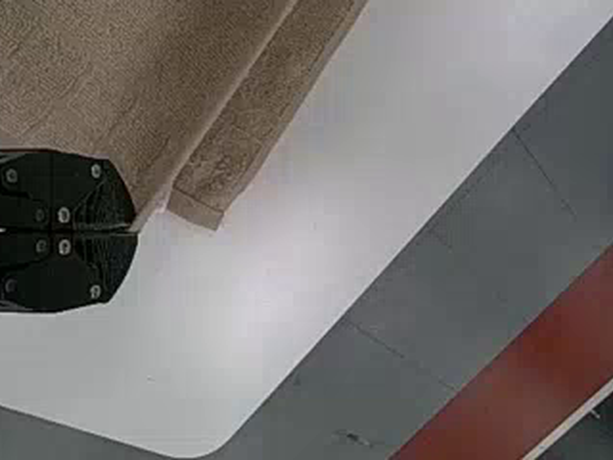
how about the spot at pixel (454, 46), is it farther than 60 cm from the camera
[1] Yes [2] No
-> [2]
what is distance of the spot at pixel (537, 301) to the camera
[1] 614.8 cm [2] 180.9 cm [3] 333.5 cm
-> [2]
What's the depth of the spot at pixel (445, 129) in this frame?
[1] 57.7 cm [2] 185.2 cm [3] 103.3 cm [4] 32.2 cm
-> [4]
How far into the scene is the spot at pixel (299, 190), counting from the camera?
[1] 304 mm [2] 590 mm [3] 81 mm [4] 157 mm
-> [1]
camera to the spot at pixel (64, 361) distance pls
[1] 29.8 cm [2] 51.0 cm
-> [1]
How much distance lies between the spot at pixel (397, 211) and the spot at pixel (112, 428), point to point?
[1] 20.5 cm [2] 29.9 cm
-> [2]
